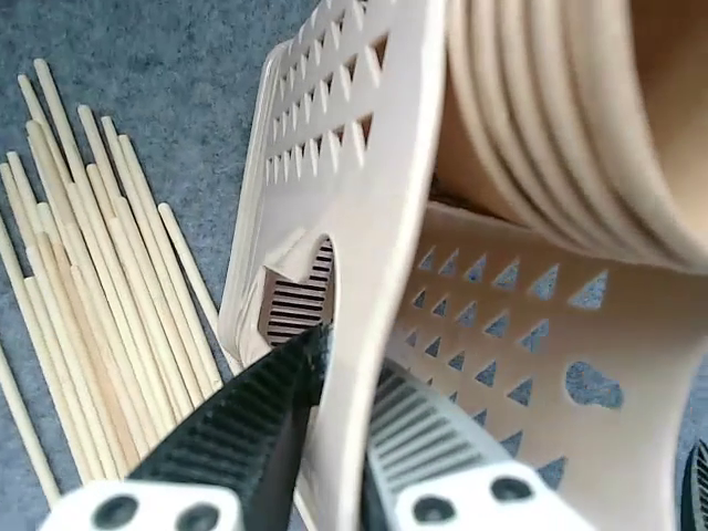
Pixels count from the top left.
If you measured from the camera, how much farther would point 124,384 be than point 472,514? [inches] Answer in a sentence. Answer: I'd say 6.3 inches.
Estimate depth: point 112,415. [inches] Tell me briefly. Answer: Roughly 9.2 inches from the viewpoint.
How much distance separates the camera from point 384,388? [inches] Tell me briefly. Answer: Depth: 4.3 inches.
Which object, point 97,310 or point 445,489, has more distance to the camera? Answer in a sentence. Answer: Point 97,310 is further.
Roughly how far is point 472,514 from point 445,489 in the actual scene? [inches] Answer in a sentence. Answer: I'd say 0.2 inches.
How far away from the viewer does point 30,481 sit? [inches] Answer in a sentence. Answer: I'd estimate 9.5 inches.
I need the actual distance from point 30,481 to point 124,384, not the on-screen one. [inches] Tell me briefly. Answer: Looks like 2.8 inches.
